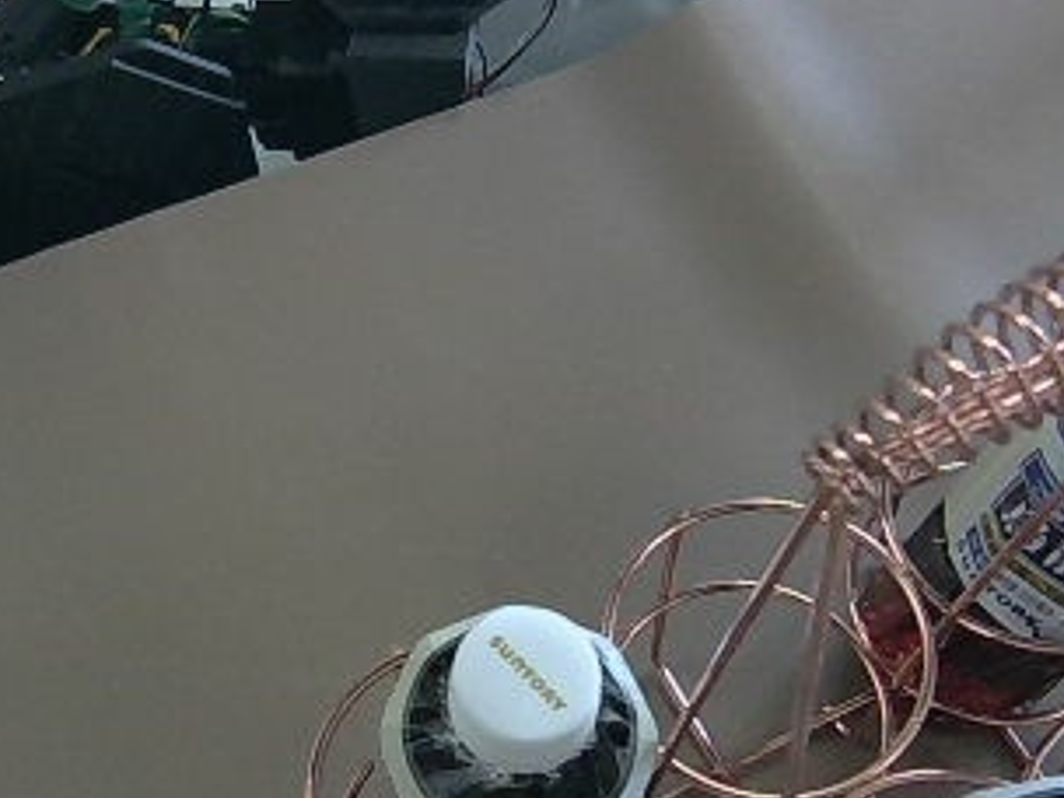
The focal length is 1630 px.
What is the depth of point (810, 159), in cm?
64.3
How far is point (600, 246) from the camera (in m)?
0.631
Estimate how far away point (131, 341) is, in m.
0.624
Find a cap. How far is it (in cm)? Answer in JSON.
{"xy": [523, 673], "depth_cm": 32.3}
